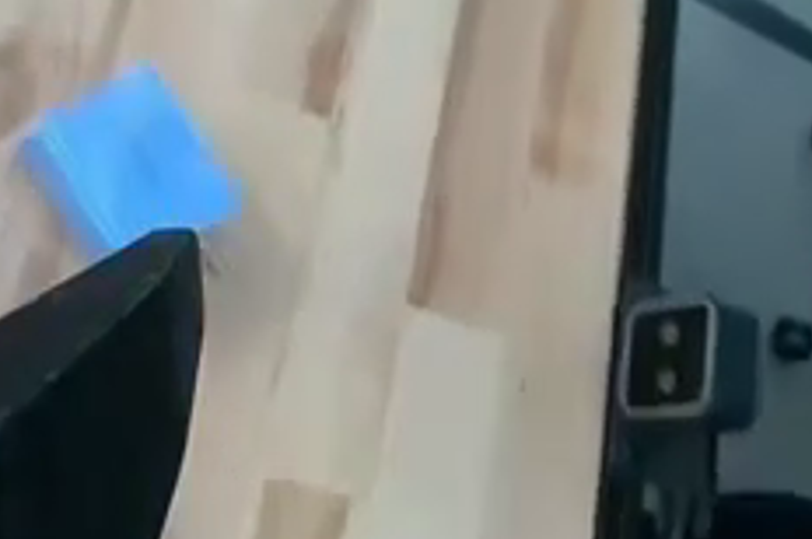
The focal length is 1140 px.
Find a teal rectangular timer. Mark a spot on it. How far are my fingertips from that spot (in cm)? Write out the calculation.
Where the fingertips would meet: at (515, 303), depth ≈ 11.0 cm
Teal rectangular timer: at (117, 159), depth ≈ 34.4 cm
Ahead = object depth - fingertip depth = 34.4 - 11.0 = 23.4 cm
Right of the fingertips ≈ -9.9 cm
Down from the fingertips ≈ -0.3 cm
Total distance = sqrt(ahead^2 + right^2 + down^2) = sqrt(23.4^2 + (-9.9)^2 + (-0.3)^2) = 25.4 cm
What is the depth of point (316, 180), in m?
0.408
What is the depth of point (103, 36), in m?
0.383
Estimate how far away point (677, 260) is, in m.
1.598
